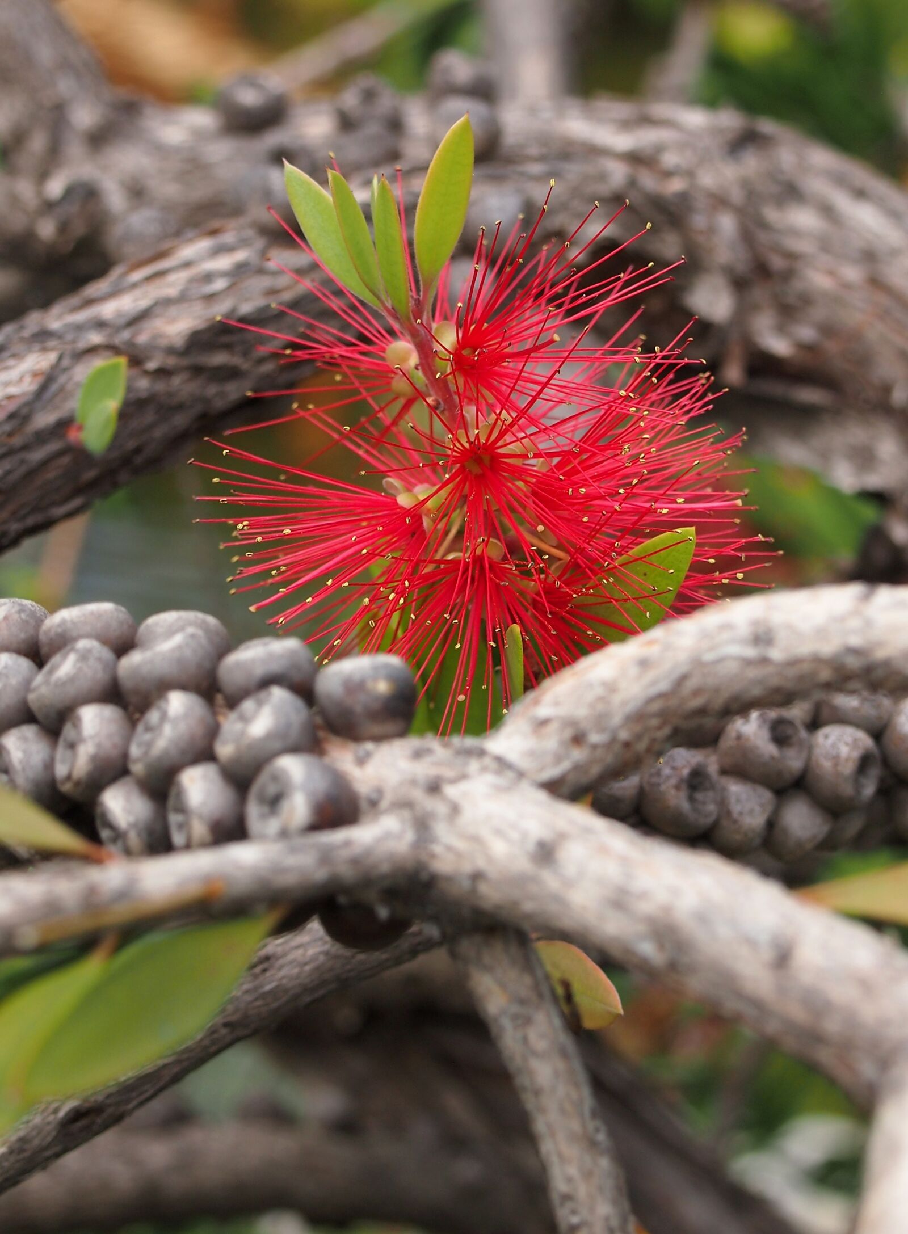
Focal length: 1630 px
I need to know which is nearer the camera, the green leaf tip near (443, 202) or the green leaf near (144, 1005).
green leaf
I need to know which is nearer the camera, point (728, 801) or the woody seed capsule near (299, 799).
woody seed capsule near (299, 799)
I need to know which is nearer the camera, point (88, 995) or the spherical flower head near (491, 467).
point (88, 995)
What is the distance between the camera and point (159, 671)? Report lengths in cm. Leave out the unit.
11.4
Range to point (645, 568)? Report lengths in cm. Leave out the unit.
13.6
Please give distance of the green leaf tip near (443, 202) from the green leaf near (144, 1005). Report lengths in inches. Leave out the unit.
2.5
